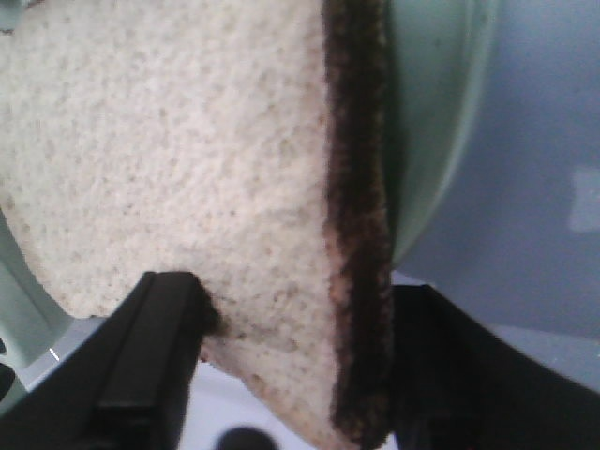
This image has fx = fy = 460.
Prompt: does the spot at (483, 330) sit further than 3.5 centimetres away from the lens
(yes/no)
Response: Yes.

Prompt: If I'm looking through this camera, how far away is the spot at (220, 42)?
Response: 9.1 centimetres.

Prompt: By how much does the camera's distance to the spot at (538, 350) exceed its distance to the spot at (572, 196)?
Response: 2.2 centimetres.

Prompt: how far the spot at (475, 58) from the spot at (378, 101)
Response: 2.4 centimetres.

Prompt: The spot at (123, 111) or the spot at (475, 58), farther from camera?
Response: The spot at (123, 111).

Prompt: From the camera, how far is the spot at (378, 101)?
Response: 8.2 centimetres.

